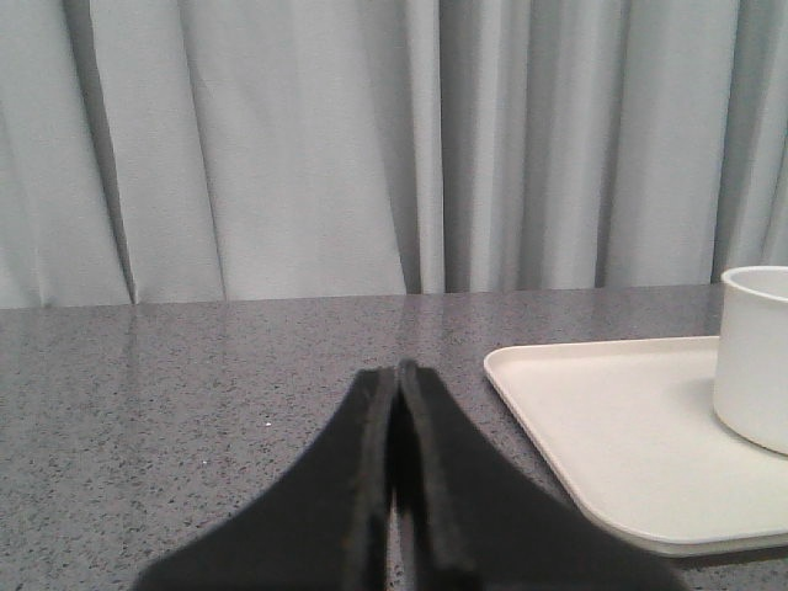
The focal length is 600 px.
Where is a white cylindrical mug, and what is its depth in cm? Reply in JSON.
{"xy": [751, 381], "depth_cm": 33.0}
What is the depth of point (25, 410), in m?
0.39
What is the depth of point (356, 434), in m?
0.09
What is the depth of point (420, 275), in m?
0.67
